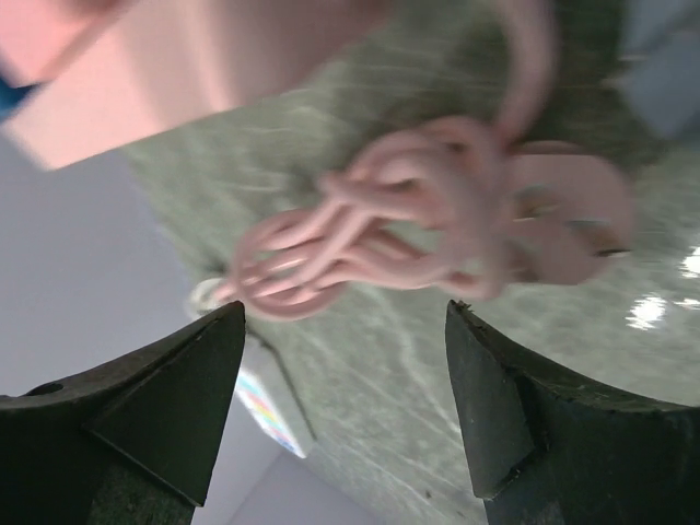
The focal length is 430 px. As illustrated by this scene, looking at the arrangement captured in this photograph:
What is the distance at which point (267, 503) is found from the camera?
95.5 centimetres

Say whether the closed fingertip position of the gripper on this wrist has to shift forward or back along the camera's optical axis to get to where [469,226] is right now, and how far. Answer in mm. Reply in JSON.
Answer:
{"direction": "back", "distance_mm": 49}

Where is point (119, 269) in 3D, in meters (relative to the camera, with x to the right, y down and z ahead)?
(-0.185, 0.007, 0.331)

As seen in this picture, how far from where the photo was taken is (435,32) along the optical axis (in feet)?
0.359

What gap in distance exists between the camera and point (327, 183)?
0.137 meters

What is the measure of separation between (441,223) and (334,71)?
63 mm

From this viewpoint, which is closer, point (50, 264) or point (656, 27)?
point (656, 27)

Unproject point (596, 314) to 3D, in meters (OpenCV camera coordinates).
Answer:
(0.082, 0.019, 0.147)

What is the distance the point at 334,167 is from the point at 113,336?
0.945ft

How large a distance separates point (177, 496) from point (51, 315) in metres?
0.266

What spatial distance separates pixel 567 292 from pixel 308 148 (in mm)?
109

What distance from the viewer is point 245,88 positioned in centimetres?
9.1

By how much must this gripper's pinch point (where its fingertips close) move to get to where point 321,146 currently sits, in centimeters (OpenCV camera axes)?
(-0.9, -6.2, 1.6)

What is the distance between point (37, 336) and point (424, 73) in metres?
0.315

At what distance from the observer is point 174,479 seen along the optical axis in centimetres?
9.4

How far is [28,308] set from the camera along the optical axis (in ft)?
0.916

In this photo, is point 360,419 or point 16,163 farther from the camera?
point 360,419

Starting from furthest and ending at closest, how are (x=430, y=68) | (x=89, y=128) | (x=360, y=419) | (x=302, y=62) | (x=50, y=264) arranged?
(x=360, y=419), (x=50, y=264), (x=89, y=128), (x=430, y=68), (x=302, y=62)

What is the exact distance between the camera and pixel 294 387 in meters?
0.471

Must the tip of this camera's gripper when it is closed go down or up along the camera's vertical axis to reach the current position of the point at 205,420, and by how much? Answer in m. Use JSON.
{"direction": "down", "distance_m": 0.023}

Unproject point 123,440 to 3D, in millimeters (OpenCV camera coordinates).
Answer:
(-41, 31, 74)

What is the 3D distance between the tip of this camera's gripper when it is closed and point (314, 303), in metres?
0.042

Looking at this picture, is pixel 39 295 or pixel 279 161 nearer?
pixel 279 161

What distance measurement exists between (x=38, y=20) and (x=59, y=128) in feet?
0.213

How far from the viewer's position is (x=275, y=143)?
0.180m

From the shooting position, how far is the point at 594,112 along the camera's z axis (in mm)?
102

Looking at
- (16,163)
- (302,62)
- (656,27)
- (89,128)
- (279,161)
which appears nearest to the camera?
(656,27)
